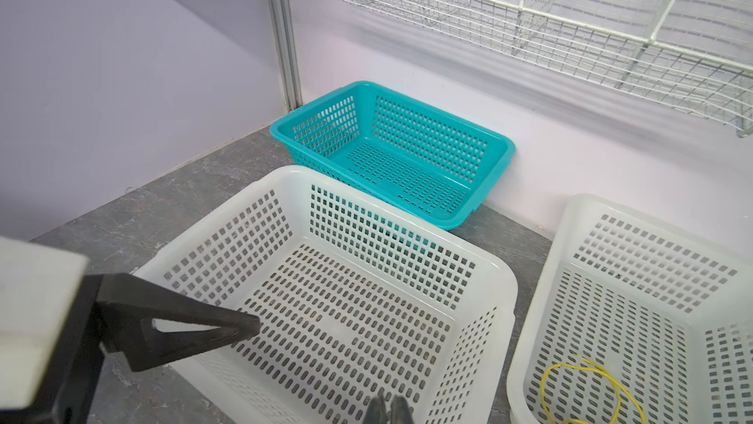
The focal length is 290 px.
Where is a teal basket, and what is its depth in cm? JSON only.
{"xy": [396, 148], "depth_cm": 63.4}
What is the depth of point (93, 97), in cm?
46.8
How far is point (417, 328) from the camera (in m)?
0.389
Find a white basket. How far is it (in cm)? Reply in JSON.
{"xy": [382, 303], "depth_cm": 41.0}
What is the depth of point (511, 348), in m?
0.387
